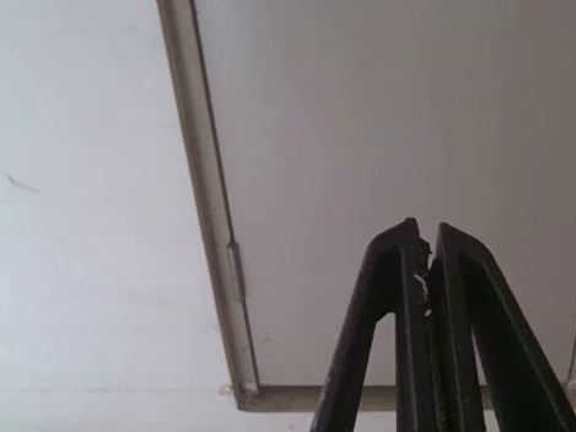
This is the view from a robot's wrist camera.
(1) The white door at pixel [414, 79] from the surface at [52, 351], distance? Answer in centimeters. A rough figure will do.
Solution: 69
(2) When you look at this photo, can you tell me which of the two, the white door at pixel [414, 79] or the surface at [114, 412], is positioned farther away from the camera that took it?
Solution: surface at [114, 412]
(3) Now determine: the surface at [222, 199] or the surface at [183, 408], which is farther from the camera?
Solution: surface at [183, 408]
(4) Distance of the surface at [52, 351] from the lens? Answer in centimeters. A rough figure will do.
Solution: 124
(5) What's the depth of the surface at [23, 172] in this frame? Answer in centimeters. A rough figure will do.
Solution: 105
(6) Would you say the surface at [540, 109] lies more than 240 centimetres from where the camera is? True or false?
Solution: False.
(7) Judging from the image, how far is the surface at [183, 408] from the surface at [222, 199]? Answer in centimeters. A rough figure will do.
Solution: 40
